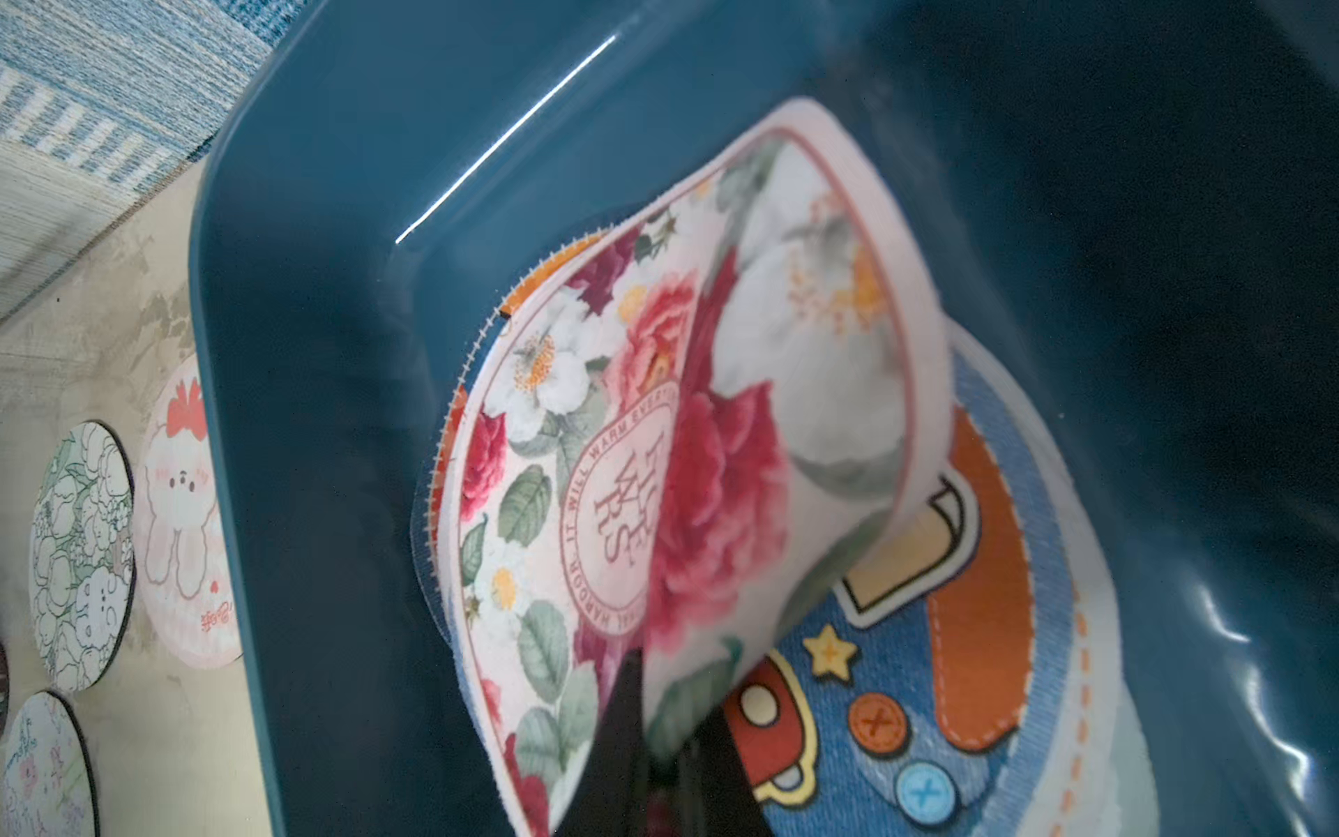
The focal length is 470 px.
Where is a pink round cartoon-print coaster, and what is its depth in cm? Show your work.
Location: (178, 530)
Edge pixels: (157, 400), (198, 667)
Apparent size = sqrt((198 - 157)**2 + (667 - 400)**2) = 270 px
Real size ~ 16.9 cm
Depth = focal length * real size / apparent size = 470 * 16.9 / 270 = 29.4 cm
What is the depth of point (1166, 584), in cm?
11.0
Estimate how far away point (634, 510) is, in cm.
12.9
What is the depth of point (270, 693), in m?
0.134
